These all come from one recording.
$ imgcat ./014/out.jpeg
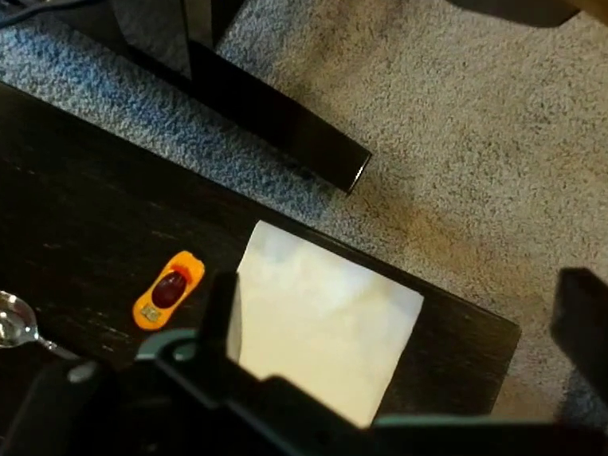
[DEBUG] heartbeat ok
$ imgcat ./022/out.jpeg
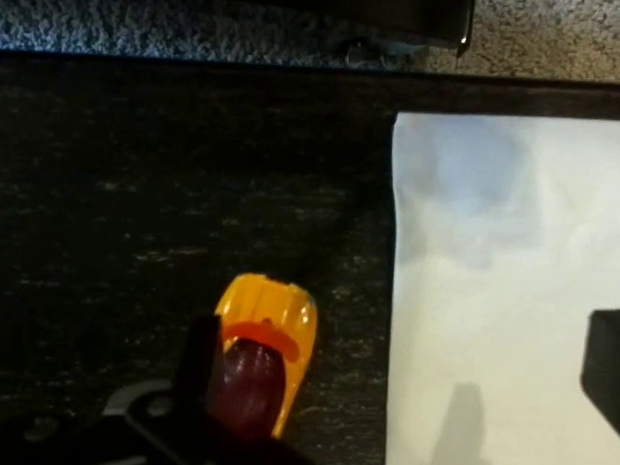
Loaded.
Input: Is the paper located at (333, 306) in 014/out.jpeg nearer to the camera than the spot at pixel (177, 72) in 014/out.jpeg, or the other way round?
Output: The paper located at (333, 306) in 014/out.jpeg.
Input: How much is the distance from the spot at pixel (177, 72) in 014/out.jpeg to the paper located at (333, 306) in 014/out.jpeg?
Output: 0.428m.
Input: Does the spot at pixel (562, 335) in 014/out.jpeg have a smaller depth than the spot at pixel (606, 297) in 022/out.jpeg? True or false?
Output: True.
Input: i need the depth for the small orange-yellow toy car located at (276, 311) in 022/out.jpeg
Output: 0.187m.
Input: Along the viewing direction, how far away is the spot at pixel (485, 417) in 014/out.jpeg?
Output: 0.537m.
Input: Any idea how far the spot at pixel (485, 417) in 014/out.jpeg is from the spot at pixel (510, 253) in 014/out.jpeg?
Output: 0.492m.
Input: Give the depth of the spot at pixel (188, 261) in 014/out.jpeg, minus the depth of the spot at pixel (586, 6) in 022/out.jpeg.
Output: -0.137m.
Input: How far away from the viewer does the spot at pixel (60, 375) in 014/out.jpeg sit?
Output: 0.106m.
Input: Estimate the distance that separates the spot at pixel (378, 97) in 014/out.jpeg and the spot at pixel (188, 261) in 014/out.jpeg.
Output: 0.567m.
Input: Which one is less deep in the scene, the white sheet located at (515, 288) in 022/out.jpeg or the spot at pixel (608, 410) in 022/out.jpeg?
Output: The spot at pixel (608, 410) in 022/out.jpeg.
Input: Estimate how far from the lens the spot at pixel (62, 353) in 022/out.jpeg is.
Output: 0.204m.
